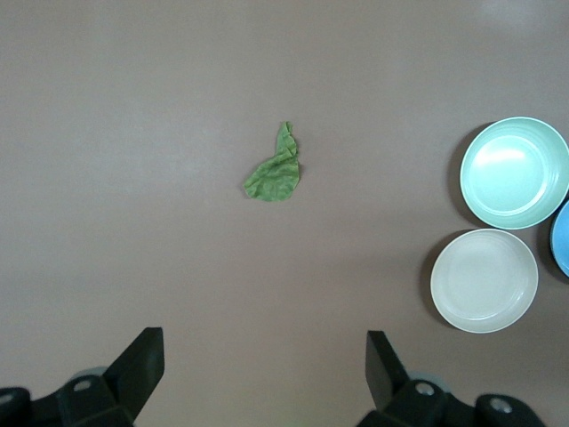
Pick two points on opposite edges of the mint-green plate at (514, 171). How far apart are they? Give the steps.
True size ≈ 19.8 cm
Edges: (514, 117), (514, 229)
Apparent size = 229 − 117 = 112 px
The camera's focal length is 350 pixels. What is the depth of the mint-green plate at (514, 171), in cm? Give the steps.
Depth = focal length × true size ÷ apparent size = 350 × 19.8 ÷ 112 = 61.9 cm
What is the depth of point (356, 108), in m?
0.617
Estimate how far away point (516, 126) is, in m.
0.609
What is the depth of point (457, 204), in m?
0.637
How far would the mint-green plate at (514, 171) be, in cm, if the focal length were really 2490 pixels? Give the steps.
Depth = focal length × true size ÷ apparent size = 2490 × 19.8 ÷ 112 = 440.2 cm
